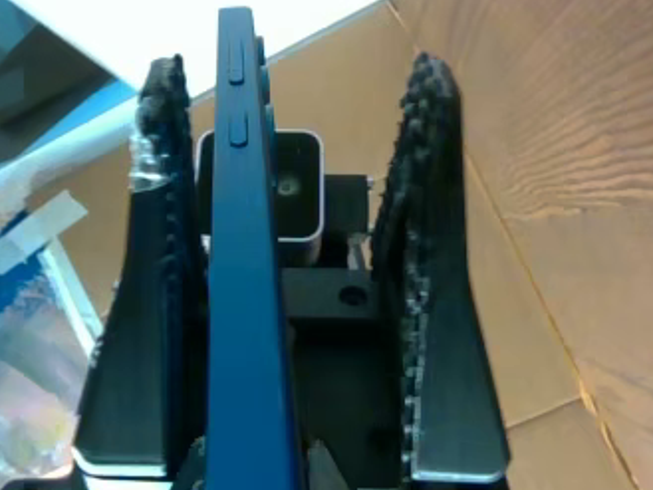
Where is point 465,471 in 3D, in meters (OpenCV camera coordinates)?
(0.025, 0.042, 0.122)

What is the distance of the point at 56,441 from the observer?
3.063 ft

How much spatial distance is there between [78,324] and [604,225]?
0.71 m

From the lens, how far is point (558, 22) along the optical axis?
473mm

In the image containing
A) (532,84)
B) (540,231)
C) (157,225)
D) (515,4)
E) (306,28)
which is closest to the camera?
(157,225)

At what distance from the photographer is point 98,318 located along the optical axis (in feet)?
3.05

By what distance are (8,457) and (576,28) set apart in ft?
3.10

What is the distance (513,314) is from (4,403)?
0.76 metres

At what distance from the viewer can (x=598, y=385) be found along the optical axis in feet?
2.75

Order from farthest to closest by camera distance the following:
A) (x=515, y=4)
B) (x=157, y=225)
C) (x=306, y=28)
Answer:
1. (x=306, y=28)
2. (x=515, y=4)
3. (x=157, y=225)

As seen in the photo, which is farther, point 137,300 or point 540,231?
point 540,231

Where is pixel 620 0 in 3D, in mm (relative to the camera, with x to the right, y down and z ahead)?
(164, -138, 390)

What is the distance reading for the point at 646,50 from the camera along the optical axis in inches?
15.40

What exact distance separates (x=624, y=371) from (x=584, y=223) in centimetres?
20.0

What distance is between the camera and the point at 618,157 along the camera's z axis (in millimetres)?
488

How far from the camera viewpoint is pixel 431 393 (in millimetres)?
120

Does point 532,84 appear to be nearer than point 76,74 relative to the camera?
Yes

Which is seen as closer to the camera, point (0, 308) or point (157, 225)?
point (157, 225)

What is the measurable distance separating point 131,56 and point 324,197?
620 mm

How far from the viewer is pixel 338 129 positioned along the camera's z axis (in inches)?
36.56

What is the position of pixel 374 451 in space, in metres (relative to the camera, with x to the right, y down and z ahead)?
(0.010, 0.045, 0.142)

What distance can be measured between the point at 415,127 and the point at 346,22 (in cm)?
84.9

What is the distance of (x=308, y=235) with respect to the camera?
20.5 centimetres
